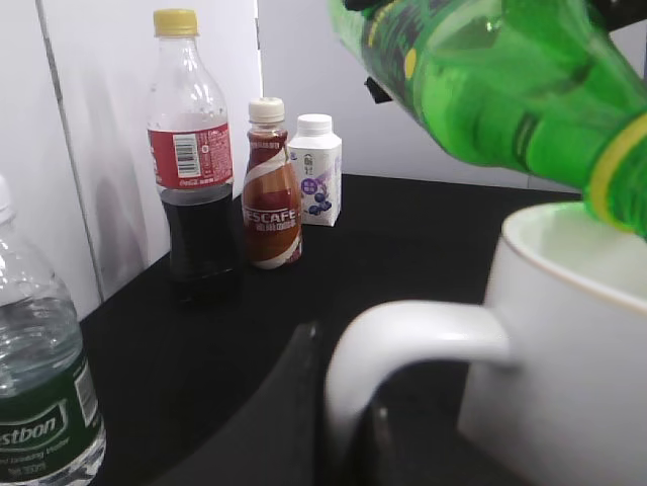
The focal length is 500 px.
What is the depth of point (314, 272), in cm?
44.0
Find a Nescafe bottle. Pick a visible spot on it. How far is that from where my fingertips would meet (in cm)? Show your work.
Where the fingertips would meet: pixel (332, 357), depth ≈ 12.0 cm
Nescafe bottle: pixel (270, 192), depth ≈ 42.7 cm
Forward = object depth - fingertip depth = 42.7 - 12.0 = 30.7 cm
Right of the fingertips ≈ -4.8 cm
Down from the fingertips ≈ -6.0 cm
Distance = √(forward² + right² + down²) = √(30.7² + (-4.8)² + (-6.0)²) = 31.6 cm
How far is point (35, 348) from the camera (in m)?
0.216
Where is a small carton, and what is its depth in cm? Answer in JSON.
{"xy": [314, 167], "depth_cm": 51.4}
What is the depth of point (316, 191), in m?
0.522
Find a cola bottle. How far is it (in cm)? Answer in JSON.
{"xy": [192, 172], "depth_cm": 35.5}
